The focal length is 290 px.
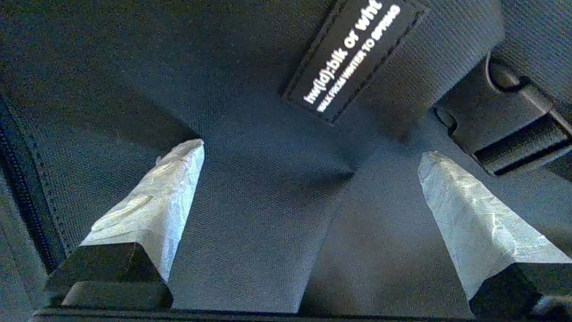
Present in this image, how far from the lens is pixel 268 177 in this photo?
216 millimetres

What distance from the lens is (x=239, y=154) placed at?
0.207 metres

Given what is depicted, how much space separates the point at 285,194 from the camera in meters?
0.212
